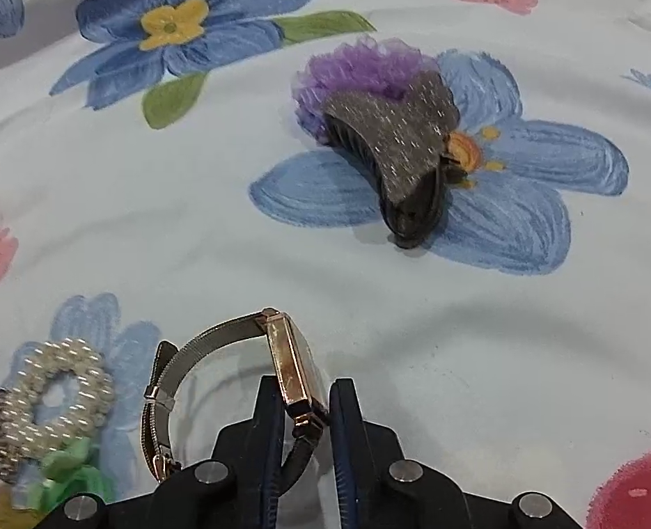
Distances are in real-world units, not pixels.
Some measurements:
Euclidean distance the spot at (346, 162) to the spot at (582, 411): 15 centimeters.
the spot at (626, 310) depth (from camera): 13 centimeters.
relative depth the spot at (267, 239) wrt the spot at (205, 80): -10 centimeters.
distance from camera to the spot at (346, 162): 21 centimeters.
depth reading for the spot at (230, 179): 22 centimeters.
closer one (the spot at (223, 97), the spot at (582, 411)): The spot at (582, 411).
